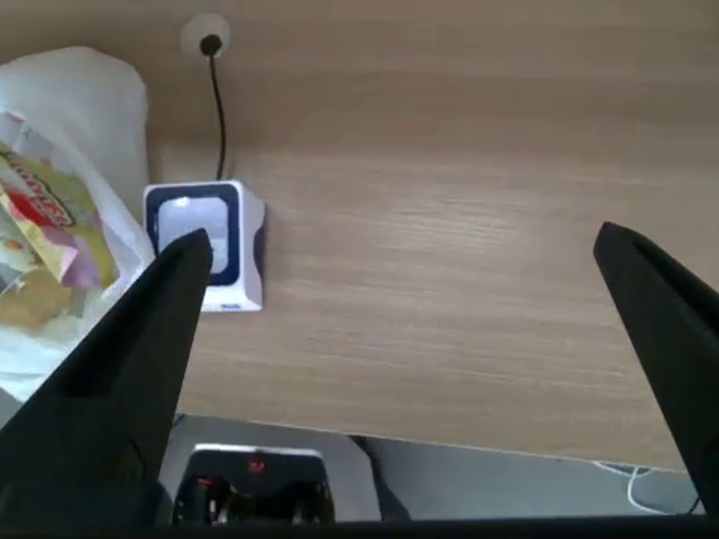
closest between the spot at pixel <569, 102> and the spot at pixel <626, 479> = spot at pixel <569, 102>
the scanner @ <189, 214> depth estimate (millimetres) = 433
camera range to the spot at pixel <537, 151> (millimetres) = 486
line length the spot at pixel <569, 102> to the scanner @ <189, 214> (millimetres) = 389
